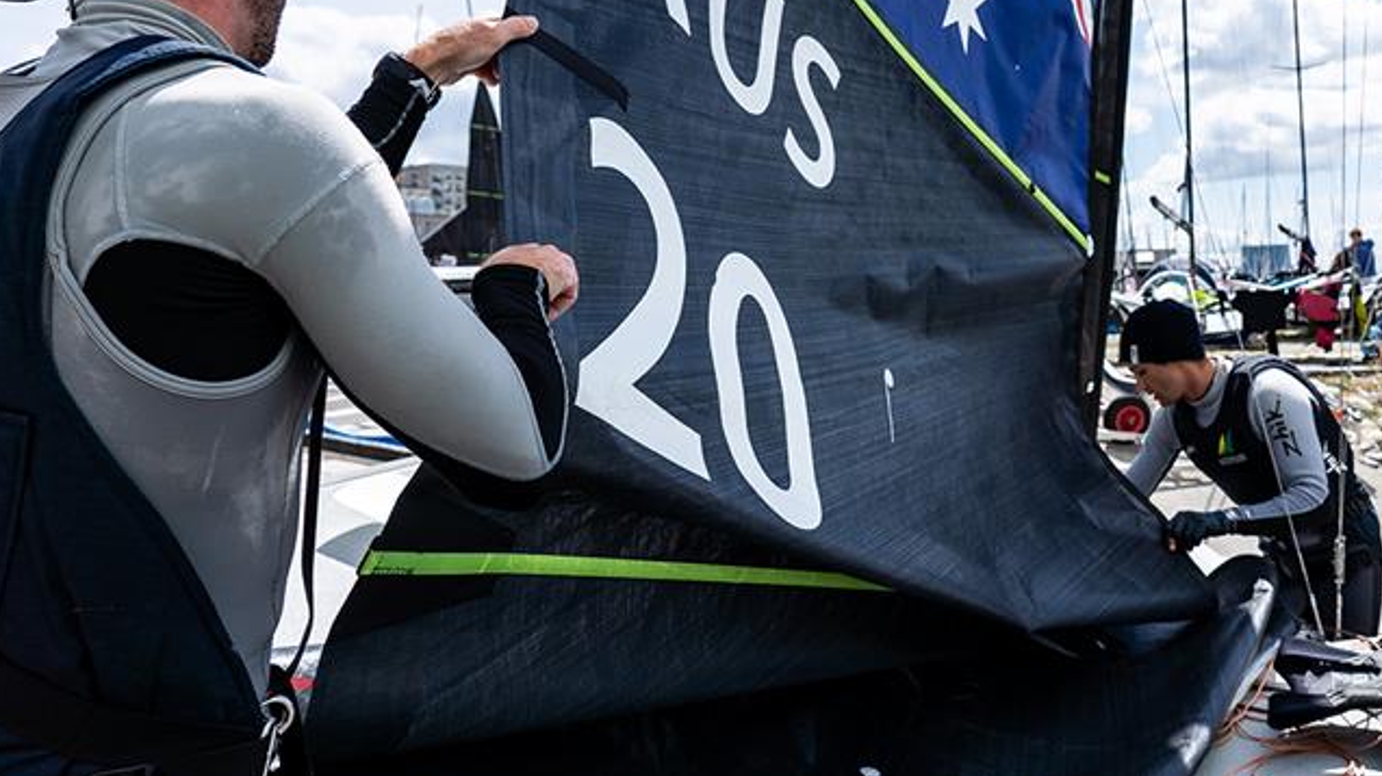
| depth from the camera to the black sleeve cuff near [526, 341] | 146.0 cm |
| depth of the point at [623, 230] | 194.5 cm |
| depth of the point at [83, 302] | 131.9 cm |
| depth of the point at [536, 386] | 144.4 cm |
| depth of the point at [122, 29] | 142.2 cm |
